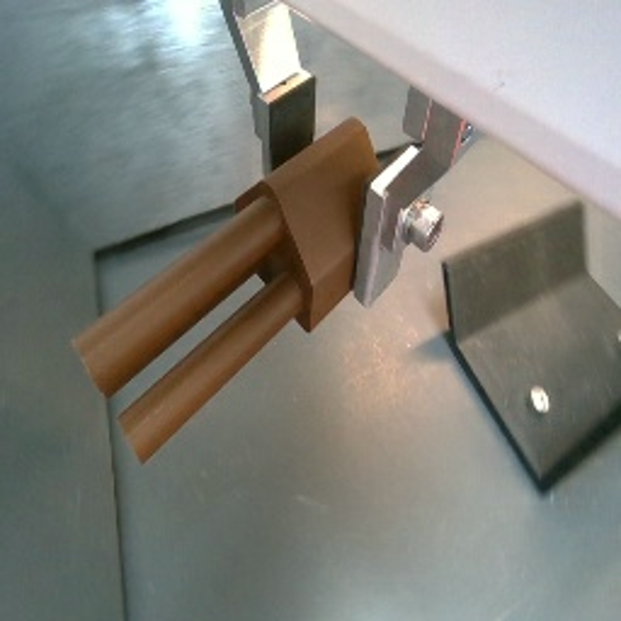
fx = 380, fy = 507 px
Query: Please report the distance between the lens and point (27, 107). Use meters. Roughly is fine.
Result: 0.25 meters
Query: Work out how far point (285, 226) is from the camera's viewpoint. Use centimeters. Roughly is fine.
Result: 11 centimeters
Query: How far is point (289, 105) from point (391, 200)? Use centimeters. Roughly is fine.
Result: 5 centimeters
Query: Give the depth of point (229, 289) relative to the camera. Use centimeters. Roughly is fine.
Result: 11 centimeters
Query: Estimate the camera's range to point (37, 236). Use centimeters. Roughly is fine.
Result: 23 centimeters
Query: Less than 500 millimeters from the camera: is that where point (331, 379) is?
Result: yep
